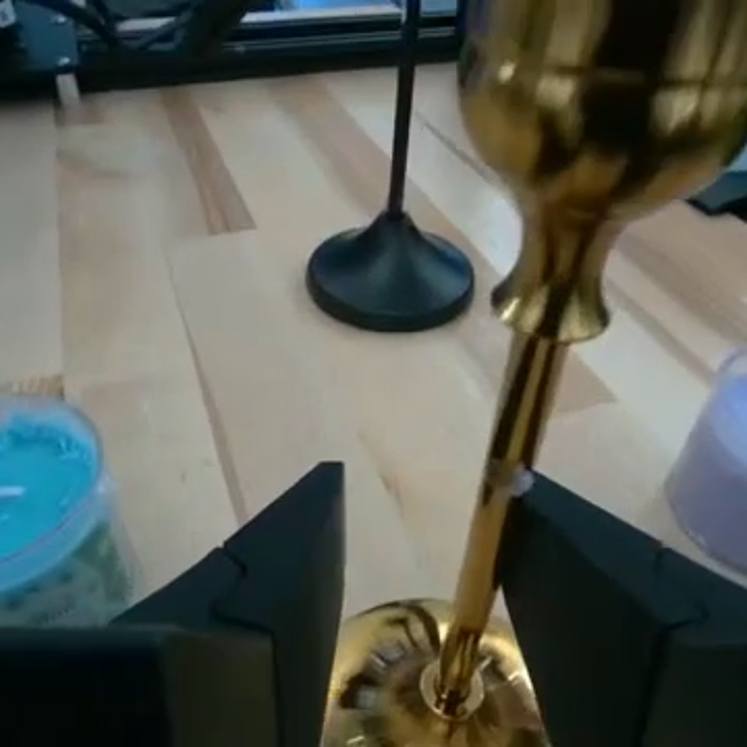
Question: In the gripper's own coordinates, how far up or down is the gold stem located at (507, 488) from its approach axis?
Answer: Up: 1.3 cm.

